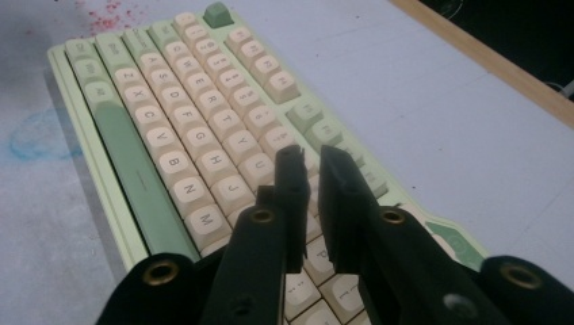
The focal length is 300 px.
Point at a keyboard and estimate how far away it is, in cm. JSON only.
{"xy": [188, 100], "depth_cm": 18.3}
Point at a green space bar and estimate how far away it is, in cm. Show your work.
Location: (160, 224)
Edge pixels: (126, 194), (158, 178)
Span in the image = √((158 - 126)² + (194 - 178)²) = 36 px
Actual span ≈ 1.7 cm
Distance from the camera = focal length × actual span / span in the image = 300 × 1.7 / 36 = 14.2 cm
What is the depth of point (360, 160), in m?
0.162
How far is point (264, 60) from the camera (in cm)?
20.3
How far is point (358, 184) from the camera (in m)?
0.080
